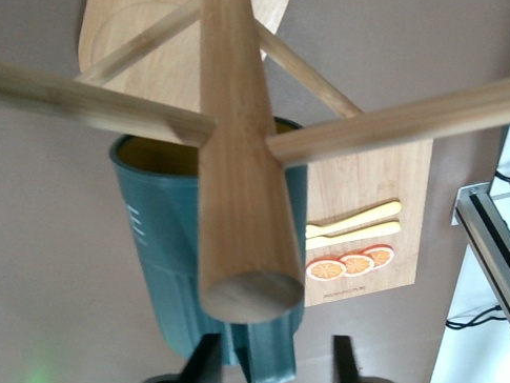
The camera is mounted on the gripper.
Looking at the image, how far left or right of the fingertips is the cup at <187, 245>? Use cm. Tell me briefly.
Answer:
It's 3.0 cm left.
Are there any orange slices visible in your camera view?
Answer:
Yes, there are.
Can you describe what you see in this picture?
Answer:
A wooden rack with peg-like arms stands close to the camera in front of a teal cup-like container with a handle, with a wooden board carrying pale yellow utensils and orange slices behind it on a grey surface.
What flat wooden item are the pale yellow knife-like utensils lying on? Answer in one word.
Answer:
Board
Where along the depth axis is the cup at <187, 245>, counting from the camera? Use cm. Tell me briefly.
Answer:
The camera is 14.6 cm from the cup at <187, 245>.
